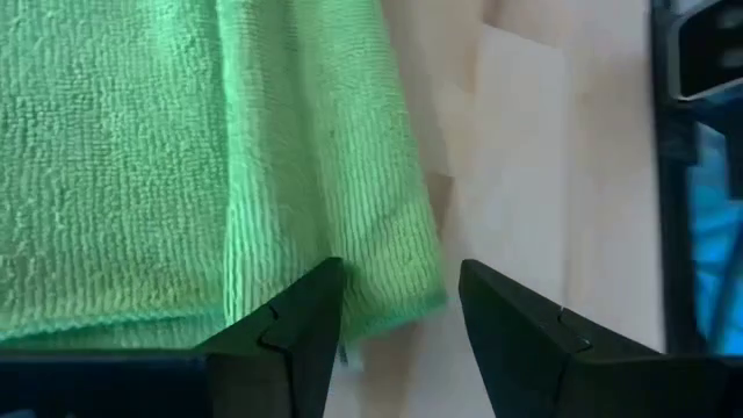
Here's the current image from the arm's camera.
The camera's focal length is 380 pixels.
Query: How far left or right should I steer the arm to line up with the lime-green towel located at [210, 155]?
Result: 5.9 centimetres left
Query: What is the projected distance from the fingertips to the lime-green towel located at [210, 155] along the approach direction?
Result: 1.5 centimetres
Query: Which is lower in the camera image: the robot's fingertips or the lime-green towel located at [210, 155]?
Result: the robot's fingertips
